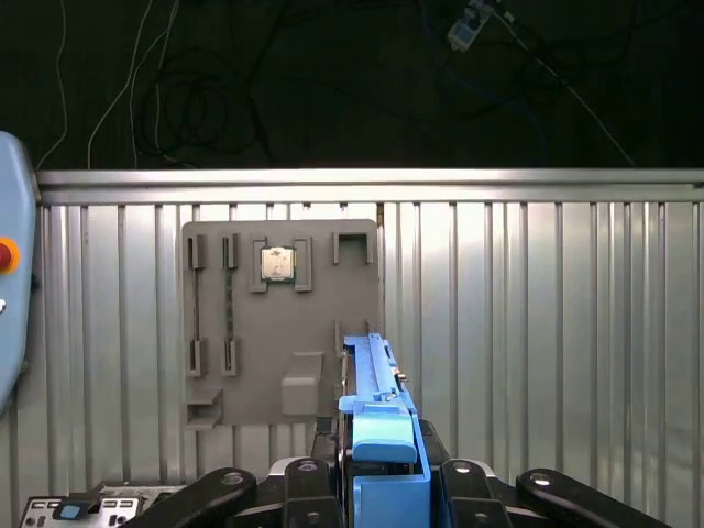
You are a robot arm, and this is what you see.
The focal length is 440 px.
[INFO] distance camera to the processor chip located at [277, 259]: 45 cm
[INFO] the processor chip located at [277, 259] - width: 3 cm
